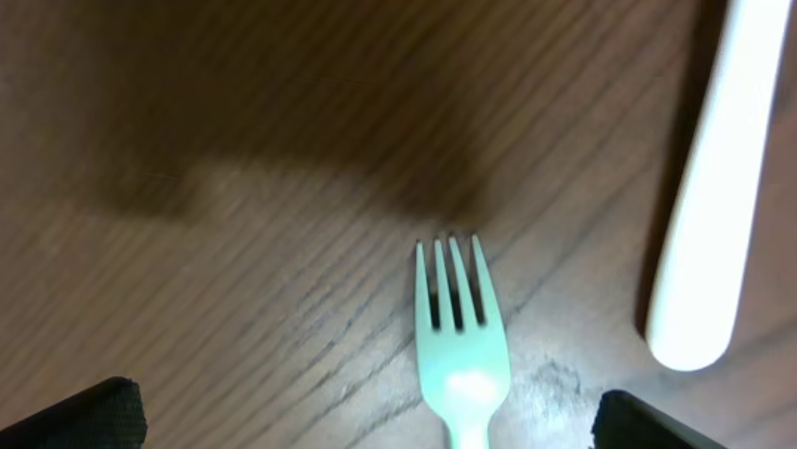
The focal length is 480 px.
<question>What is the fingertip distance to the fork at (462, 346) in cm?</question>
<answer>Roughly 4.7 cm</answer>
